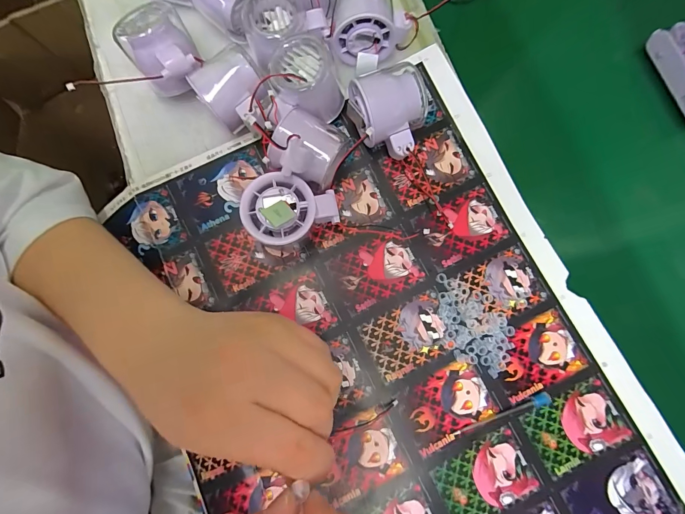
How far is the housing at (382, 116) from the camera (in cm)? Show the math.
Edge pixels: (402, 62), (402, 159)
Physical span: about 9.0 cm
Span in the image = 159 - 62 = 97 px
Focal length: about 330 px
Depth = focal length * physical span / span in the image = 330 * 9.0 / 97 = 30.6 cm
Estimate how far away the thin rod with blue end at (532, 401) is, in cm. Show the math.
Edge pixels: (452, 432), (552, 399)
Physical span: about 9.2 cm
Span in the image = sqrt((552 - 452)^2 + (432 - 399)^2) = 105 px
Depth = focal length * physical span / span in the image = 330 * 9.2 / 105 = 28.9 cm
